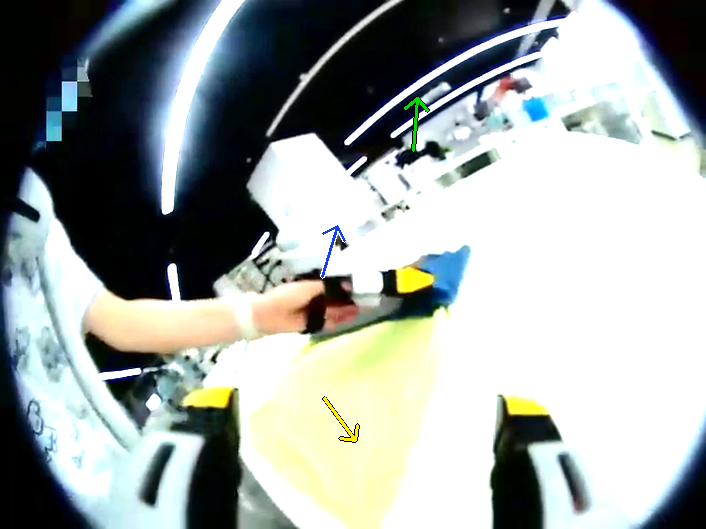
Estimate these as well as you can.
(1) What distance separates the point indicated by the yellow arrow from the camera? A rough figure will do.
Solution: Around 0.18 meters.
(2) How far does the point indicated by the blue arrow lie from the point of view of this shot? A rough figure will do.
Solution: 2.99 meters, roughly.
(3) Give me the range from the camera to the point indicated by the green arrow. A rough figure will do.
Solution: 4.46 meters or so.
